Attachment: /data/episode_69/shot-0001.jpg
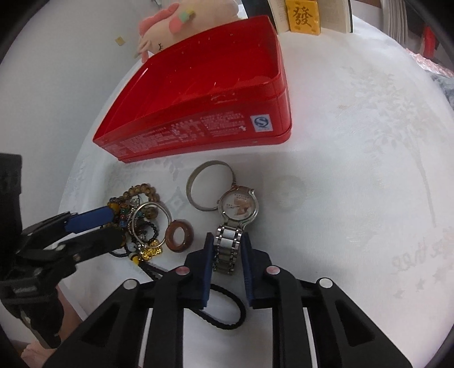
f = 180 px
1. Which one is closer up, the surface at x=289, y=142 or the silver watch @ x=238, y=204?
the silver watch @ x=238, y=204
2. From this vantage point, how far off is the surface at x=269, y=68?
199 mm
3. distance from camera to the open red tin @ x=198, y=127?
143 mm
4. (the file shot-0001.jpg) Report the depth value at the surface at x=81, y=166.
350 mm
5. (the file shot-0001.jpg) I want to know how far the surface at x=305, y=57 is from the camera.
184 mm
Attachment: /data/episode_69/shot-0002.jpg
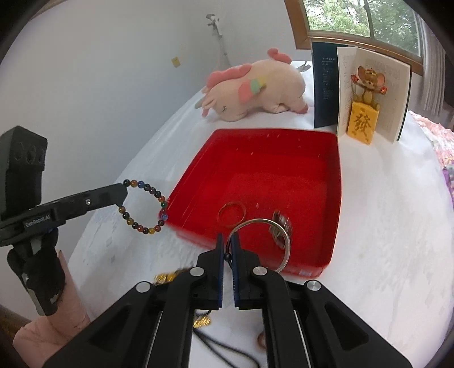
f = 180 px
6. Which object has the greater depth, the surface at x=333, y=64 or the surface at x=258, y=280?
the surface at x=333, y=64
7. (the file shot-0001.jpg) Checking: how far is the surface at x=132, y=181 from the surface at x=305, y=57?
314 mm
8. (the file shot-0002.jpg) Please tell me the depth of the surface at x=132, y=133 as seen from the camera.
1076 mm
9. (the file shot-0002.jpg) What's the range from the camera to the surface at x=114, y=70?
764 mm
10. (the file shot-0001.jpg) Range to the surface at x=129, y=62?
540 mm
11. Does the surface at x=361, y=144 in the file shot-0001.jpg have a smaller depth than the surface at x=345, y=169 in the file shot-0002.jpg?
yes
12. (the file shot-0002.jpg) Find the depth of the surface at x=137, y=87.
973 mm
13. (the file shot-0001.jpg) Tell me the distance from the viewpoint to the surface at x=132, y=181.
212 mm
